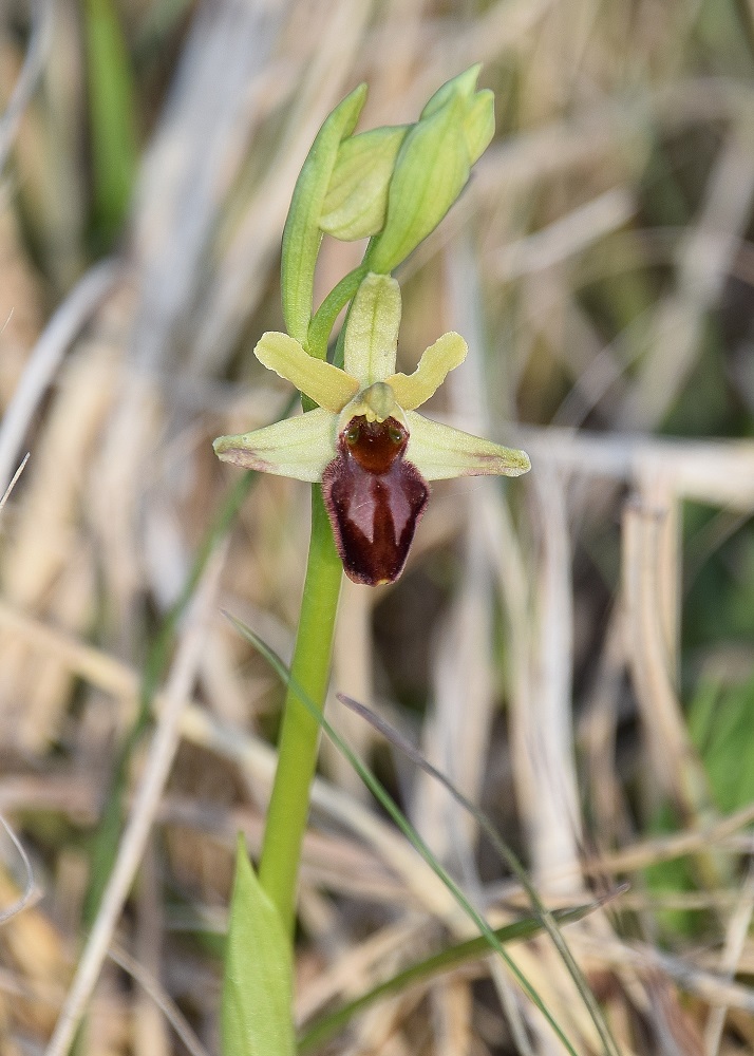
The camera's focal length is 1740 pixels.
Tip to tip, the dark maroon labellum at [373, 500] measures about 0.5 inches.
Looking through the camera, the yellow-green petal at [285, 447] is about 4.8 inches away.
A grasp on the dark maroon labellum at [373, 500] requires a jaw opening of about 0.3 inches.
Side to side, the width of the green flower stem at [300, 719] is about 0.1 inches.
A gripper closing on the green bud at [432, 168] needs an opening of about 0.2 inches.
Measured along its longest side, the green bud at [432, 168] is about 0.6 inches.
